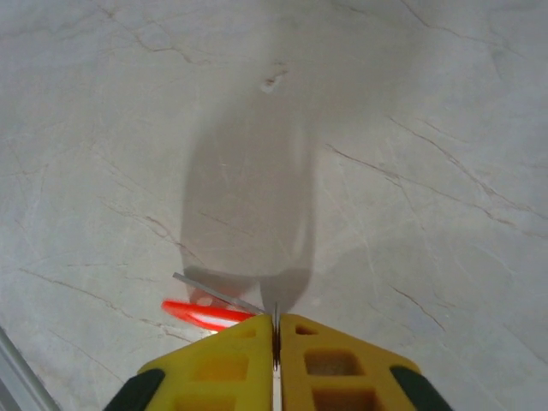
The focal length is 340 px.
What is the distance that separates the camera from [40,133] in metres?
0.16

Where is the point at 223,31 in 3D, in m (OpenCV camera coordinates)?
(-0.019, -0.070, 0.133)

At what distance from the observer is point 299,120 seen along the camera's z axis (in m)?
0.12

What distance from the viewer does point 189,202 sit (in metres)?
0.13

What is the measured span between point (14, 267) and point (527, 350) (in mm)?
206

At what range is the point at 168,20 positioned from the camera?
14.2cm

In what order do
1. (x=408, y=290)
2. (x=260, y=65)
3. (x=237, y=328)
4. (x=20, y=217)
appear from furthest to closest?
(x=20, y=217) → (x=260, y=65) → (x=408, y=290) → (x=237, y=328)

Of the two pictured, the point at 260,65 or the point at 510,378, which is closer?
the point at 510,378

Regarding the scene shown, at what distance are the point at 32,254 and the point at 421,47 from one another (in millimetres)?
184

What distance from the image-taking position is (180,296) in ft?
0.43

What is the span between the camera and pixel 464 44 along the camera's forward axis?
0.344 feet

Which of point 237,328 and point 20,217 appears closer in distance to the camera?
point 237,328

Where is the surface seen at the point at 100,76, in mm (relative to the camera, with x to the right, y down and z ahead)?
(-77, -59, 152)

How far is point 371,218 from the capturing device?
4.33 inches

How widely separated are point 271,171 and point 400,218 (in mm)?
47

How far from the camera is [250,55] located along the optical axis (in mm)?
129

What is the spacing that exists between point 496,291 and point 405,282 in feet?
0.08

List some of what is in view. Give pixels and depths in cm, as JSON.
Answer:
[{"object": "key", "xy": [218, 294], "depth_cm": 12.5}]
